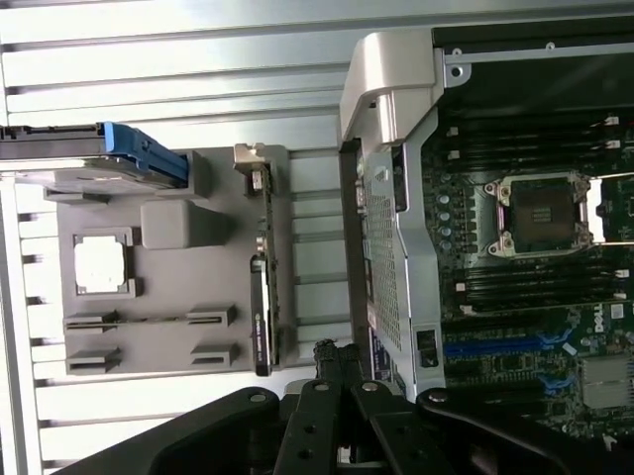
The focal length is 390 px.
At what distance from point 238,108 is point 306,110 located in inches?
2.54

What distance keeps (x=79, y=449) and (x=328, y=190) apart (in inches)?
13.70

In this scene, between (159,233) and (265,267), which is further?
(265,267)

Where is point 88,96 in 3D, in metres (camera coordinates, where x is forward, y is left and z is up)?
(0.367, 0.216, 0.139)

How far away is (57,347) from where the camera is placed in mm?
372

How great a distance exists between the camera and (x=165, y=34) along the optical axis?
0.365m

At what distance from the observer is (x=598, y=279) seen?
35.2 centimetres

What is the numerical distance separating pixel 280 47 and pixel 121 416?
385mm

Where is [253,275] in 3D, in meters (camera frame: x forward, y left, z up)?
(0.290, 0.047, -0.025)

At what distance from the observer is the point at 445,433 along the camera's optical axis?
0.319 feet

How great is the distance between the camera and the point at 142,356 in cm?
36.5

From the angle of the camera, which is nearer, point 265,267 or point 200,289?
point 265,267

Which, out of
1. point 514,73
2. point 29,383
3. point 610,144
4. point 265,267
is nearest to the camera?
point 514,73

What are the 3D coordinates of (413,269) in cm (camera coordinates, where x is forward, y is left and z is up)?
(20.3, -5.1, -1.4)

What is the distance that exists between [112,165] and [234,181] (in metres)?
0.143

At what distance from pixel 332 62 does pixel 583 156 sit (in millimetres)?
247

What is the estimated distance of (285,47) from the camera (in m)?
0.366

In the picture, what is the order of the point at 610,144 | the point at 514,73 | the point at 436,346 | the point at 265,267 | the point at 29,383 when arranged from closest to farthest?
the point at 436,346, the point at 514,73, the point at 265,267, the point at 610,144, the point at 29,383

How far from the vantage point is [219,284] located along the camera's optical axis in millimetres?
365

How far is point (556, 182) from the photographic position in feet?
1.152

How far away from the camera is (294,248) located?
372mm

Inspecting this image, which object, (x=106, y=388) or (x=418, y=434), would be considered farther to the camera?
(x=106, y=388)

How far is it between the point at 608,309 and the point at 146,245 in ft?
1.304
